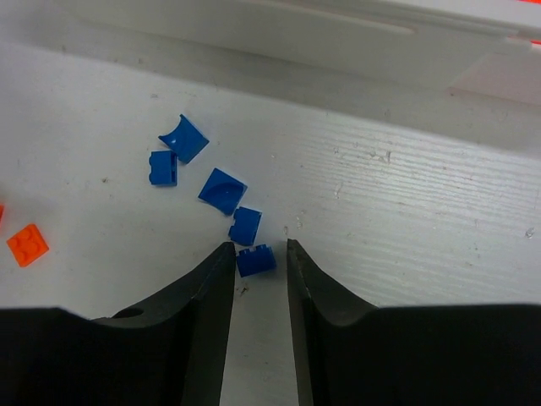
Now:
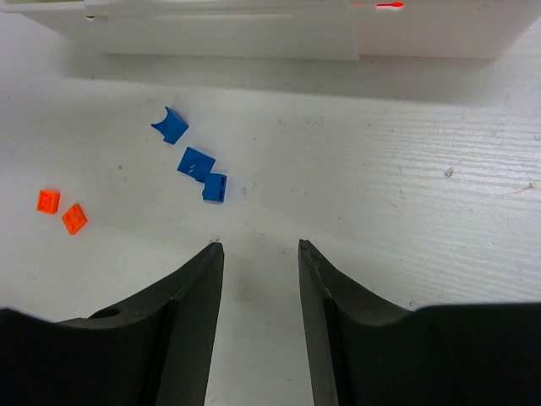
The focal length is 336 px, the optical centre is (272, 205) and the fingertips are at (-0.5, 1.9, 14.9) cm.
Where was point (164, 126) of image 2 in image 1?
[175, 140]
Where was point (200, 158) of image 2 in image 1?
[232, 185]
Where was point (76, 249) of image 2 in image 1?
[28, 285]
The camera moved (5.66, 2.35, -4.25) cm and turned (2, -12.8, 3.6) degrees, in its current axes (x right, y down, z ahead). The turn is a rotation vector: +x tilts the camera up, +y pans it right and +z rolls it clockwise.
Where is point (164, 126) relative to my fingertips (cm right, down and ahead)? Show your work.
Same point in image 1: (175, 140)
Lens distortion: small
With the camera's turn undone = (175, 140) rotated by (-2, 12.8, -3.6) degrees = (250, 158)
Parallax in x = 250 - 164 = 86 px
Pixels from centre = 250 - 272 = -22 px
Depth = (focal length * move right - pixels from centre * move ahead) / parallax = (336 * 5.66 - (-22) * (-4.25)) / 86 = (1901.76 - 93.5) / 86 = 1808.26 / 86 = 21.0 cm
Right of the camera = (x - centre x) * depth / focal length = (164 - 272) * 21.0 / 336 = -6.8 cm
Down from the camera = (y - centre y) * depth / focal length = (126 - 205) * 21.0 / 336 = -4.9 cm
From the fingertips = (right, down, depth) - fingertips = (-6.8, -4.9, 21.0) - (-0.5, 1.9, 14.9) = (-6.3, -6.8, 6.1) cm
Between the fingers? no
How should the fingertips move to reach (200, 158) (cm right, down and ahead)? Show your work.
Same point in image 1: (232, 185)
Lens distortion: small
With the camera's turn undone = (232, 185) rotated by (-2, 12.8, -3.6) degrees = (307, 197)
Parallax in x = 307 - 200 = 107 px
Pixels from centre = 307 - 272 = 35 px
Depth = (focal length * move right - pixels from centre * move ahead) / parallax = (336 * 5.66 - 35 * (-4.25)) / 107 = (1901.76 - (-148.75)) / 107 = 2050.51 / 107 = 19.2 cm
Right of the camera = (x - centre x) * depth / focal length = (200 - 272) * 19.2 / 336 = -4.1 cm
Down from the camera = (y - centre y) * depth / focal length = (158 - 205) * 19.2 / 336 = -2.7 cm
From the fingertips = (right, down, depth) - fingertips = (-4.1, -2.7, 19.2) - (-0.5, 1.9, 14.9) = (-3.6, -4.6, 4.3) cm
Between the fingers? no
